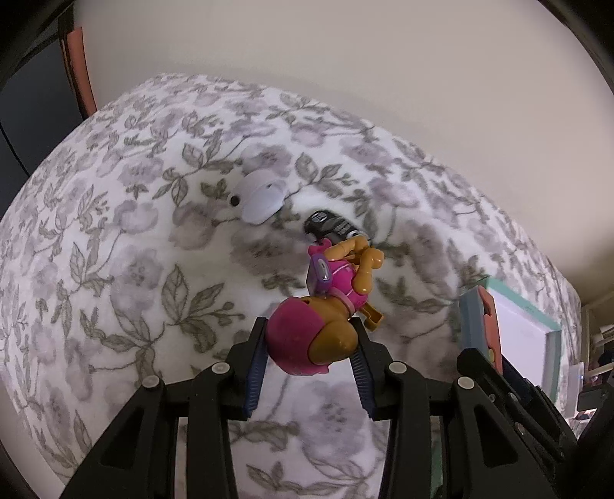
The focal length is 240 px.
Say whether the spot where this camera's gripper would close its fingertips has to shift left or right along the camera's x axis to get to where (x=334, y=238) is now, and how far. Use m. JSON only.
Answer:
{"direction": "right", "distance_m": 0.024}

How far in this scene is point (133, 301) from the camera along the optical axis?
0.550ft

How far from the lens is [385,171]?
280 mm

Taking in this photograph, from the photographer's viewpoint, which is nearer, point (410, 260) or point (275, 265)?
point (275, 265)

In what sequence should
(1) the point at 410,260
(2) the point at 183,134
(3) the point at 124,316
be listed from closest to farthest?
(3) the point at 124,316 < (1) the point at 410,260 < (2) the point at 183,134

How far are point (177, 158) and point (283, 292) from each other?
21.9 cm

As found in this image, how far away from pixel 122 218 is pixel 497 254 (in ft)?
1.575

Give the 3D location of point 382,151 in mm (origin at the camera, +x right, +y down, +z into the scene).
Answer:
(109, -162, 299)

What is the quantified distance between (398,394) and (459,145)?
401 millimetres

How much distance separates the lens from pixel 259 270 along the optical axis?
20.0 centimetres

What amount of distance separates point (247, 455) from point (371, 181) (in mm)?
309

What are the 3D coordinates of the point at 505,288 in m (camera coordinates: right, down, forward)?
(0.232, 0.029, 0.199)

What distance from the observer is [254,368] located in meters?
0.080

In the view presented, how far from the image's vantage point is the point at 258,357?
8.7cm

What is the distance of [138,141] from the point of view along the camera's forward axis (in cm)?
25.4

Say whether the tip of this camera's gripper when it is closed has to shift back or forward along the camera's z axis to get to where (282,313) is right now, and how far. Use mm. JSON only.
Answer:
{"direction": "back", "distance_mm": 32}

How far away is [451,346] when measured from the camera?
0.193 meters

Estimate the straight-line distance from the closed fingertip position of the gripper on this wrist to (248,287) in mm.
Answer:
80

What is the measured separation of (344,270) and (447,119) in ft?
1.152

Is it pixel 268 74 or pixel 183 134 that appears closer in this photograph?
pixel 183 134

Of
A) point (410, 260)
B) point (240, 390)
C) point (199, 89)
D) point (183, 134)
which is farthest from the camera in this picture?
point (199, 89)

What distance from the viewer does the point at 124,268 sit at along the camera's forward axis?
17.8 cm

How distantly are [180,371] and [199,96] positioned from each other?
43.4 cm

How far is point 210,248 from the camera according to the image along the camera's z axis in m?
0.201

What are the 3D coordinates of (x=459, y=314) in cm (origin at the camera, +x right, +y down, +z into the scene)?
(16.3, 5.4, 20.9)

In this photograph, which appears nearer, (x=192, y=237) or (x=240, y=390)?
(x=240, y=390)

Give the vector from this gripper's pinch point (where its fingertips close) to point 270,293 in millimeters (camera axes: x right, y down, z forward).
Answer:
(-29, -11, 62)
